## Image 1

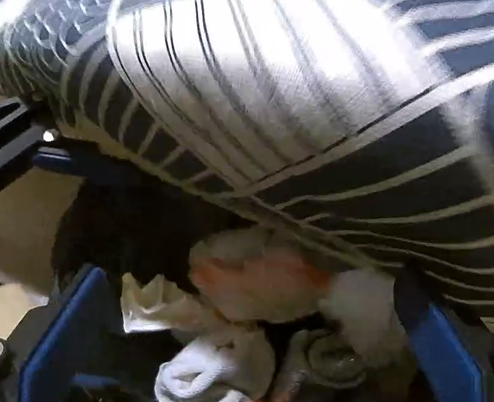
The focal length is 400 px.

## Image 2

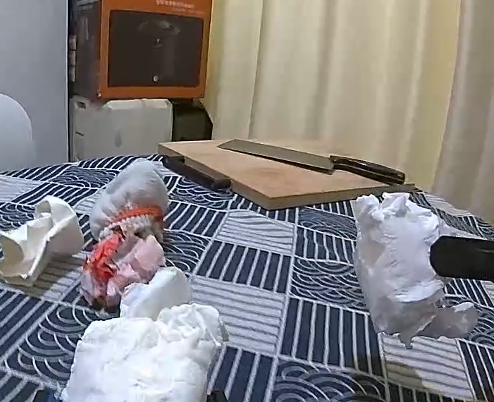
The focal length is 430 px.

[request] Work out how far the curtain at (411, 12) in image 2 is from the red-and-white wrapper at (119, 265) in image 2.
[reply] 108.3 cm.
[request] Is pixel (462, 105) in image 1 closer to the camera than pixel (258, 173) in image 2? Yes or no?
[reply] Yes.
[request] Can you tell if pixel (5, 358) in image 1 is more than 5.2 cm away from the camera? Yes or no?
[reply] Yes.
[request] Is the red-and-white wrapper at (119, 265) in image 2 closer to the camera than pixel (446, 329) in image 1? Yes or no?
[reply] No.
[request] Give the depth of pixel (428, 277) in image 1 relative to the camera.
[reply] 10.5 cm.
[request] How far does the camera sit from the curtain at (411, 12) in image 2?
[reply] 102.8 cm.
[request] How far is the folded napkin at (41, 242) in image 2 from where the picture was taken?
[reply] 28.8 cm.
